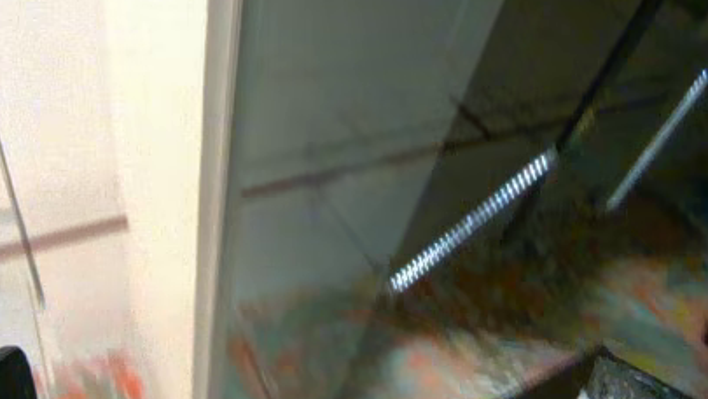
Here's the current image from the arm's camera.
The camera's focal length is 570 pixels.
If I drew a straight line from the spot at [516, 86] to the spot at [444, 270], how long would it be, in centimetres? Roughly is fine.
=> 126 cm
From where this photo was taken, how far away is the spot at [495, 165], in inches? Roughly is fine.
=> 130 in
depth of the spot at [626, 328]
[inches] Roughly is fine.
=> 142 in
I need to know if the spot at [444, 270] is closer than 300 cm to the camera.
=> No
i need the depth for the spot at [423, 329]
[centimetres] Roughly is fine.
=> 337 cm
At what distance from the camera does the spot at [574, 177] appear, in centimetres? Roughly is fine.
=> 378 cm
